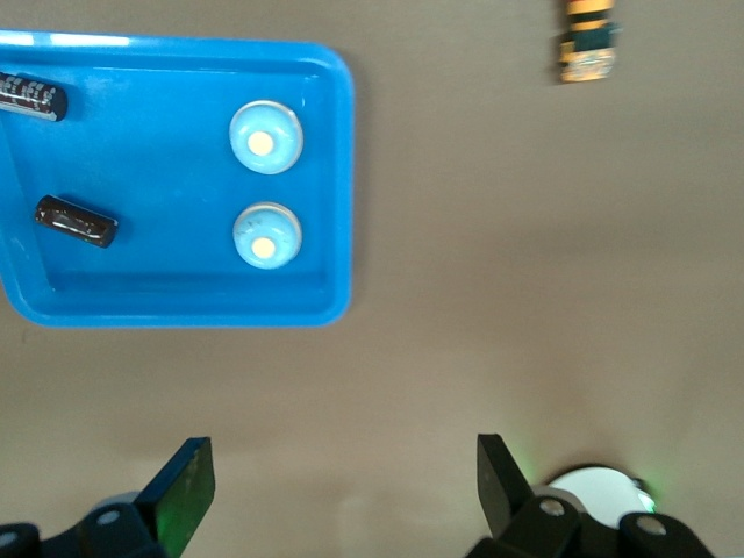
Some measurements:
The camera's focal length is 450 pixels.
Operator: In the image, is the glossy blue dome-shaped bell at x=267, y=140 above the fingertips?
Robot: Yes.
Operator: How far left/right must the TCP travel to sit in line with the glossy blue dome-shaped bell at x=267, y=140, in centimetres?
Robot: 8 cm to the left.
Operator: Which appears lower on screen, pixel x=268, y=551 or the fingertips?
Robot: Pixel x=268, y=551.
